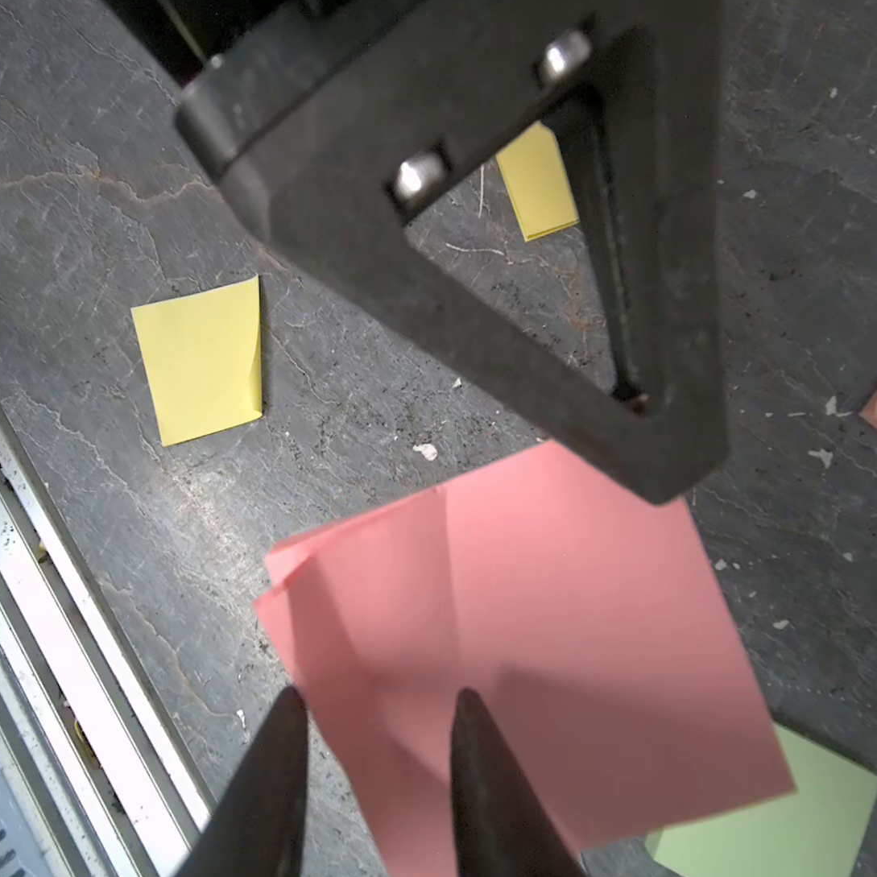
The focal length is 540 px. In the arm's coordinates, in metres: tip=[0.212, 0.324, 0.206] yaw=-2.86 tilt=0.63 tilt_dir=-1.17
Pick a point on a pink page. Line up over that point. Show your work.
Pink page: at (534, 589)
Going straight down, the gripper lands at: (389, 706)
Error right in the image ≈ 0.026 m
Error up in the image ≈ 0.021 m
Image right, in the arm's axes = (cos(yaw), sin(yaw)) = (cos(-2.86), sin(-2.86)) = (-0.961, -0.278)
Image up, in the arm's axes = (-sin(yaw), cos(yaw)) = (0.278, -0.961)
Move = error right · image right + error up · image up = 0.026 · (-0.961, -0.278) + 0.021 · (0.278, -0.961) = (-0.019, -0.027) m
Target = tip + move = (0.212, 0.324) + (-0.019, -0.027) = (0.193, 0.297) m
Length of the move = √((-0.019)² + (-0.027)²) = 0.033 m
Lined up already (within 0.02 m)? 0.033 ≥ 0.02, so no
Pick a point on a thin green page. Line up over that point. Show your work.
Thin green page: at (792, 840)
Going straight down, the gripper lands at: (389, 706)
Error right in the image ≈ 0.169 m
Error up in the image ≈ -0.107 m
Image right, in the arm's axes = (cos(yaw), sin(yaw)) = (cos(-2.86), sin(-2.86)) = (-0.961, -0.278)
Image up, in the arm's axes = (-sin(yaw), cos(yaw)) = (0.278, -0.961)
Move = error right · image right + error up · image up = 0.169 · (-0.961, -0.278) + (-0.107) · (0.278, -0.961) = (-0.192, 0.056) m
Target = tip + move = (0.212, 0.324) + (-0.192, 0.056) = (0.020, 0.380) m
Length of the move = √((-0.192)² + 0.056²) = 0.200 m
Lined up already (within 0.02 m)? 0.200 ≥ 0.02, so no
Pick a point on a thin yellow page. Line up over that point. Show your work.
Thin yellow page: at (200, 330)
Going straight down, the gripper lands at: (389, 706)
Error right in the image ≈ -0.124 m
Error up in the image ≈ 0.123 m
Image right, in the arm's axes = (cos(yaw), sin(yaw)) = (cos(-2.86), sin(-2.86)) = (-0.961, -0.278)
Image up, in the arm's axes = (-sin(yaw), cos(yaw)) = (0.278, -0.961)
Move = error right · image right + error up · image up = -0.124 · (-0.961, -0.278) + 0.123 · (0.278, -0.961) = (0.153, -0.084) m
Target = tip + move = (0.212, 0.324) + (0.153, -0.084) = (0.365, 0.240) m
Length of the move = √(0.153² + (-0.084)²) = 0.175 m
Lined up already (within 0.02 m)? 0.175 ≥ 0.02, so no
